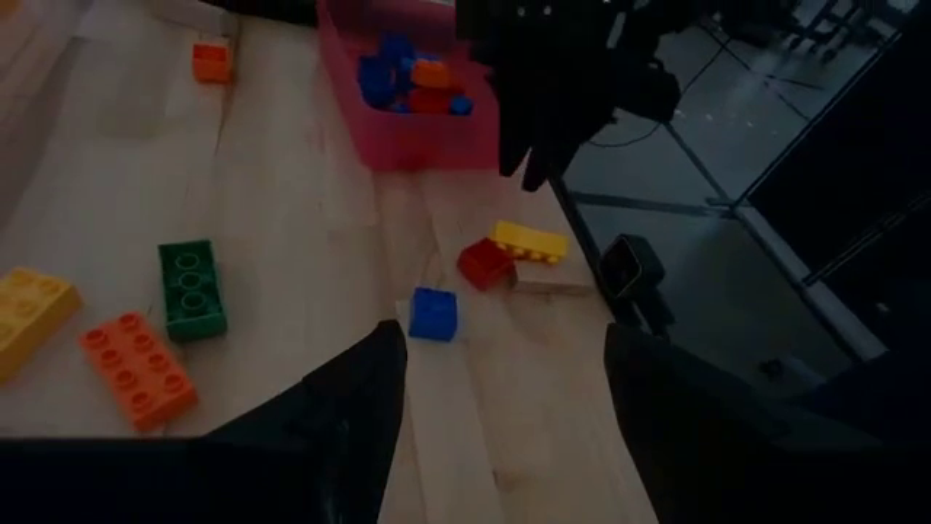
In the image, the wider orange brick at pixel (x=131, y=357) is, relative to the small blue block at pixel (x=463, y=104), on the left.
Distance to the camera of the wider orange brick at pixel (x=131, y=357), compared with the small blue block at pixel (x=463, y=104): closer.
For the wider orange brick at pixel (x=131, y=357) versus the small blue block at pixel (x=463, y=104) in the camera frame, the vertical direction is down.
